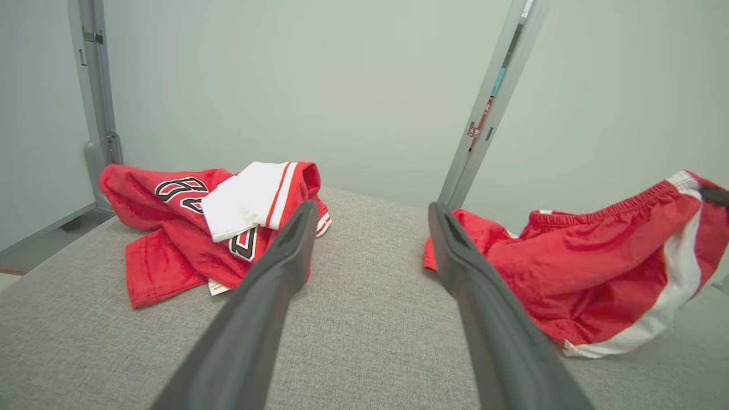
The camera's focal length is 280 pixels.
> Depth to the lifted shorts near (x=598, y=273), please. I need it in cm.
27 centimetres
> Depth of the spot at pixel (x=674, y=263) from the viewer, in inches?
10 inches
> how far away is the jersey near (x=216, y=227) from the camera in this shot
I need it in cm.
24 centimetres
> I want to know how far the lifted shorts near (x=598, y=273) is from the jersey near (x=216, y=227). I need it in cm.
37 centimetres
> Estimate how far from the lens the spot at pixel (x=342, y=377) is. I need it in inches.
8 inches
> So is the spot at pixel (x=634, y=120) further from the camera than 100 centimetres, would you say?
nope
